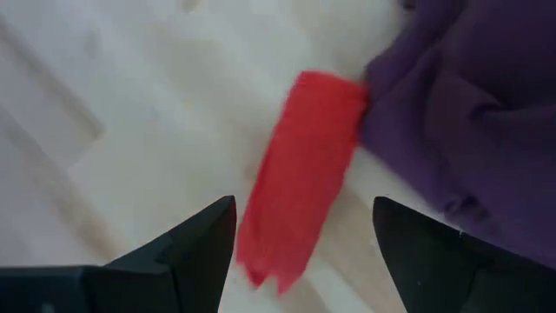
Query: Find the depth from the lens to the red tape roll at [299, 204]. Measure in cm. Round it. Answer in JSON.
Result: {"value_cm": 17}
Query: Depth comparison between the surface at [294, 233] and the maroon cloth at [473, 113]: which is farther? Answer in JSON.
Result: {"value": "surface at [294, 233]"}
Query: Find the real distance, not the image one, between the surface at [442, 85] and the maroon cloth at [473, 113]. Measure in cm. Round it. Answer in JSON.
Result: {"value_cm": 2}
